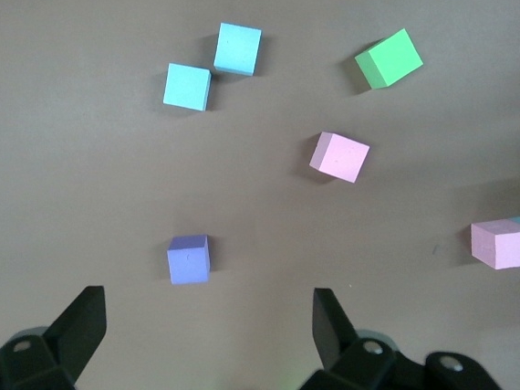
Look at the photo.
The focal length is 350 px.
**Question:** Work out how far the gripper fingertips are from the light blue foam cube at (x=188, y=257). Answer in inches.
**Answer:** It's 16.3 in.

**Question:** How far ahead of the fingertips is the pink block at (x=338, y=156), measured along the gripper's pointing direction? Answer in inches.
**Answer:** Around 14.8 in to go.

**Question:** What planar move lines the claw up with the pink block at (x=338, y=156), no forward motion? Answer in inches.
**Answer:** The move is 6.8 in to the right and 2.2 in up.

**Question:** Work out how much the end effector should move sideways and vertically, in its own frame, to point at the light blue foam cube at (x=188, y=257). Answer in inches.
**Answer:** In the end effector's frame, pointing the fingers straight at the light blue foam cube at (x=188, y=257) calls for a shift of 2.3 in to the left and 4.1 in down.

